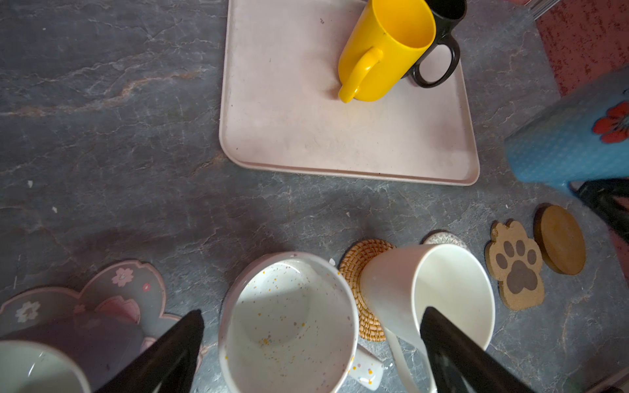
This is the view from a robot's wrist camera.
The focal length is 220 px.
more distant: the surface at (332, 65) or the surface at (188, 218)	The surface at (332, 65).
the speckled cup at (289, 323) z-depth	8.6 in.
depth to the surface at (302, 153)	10.8 in.
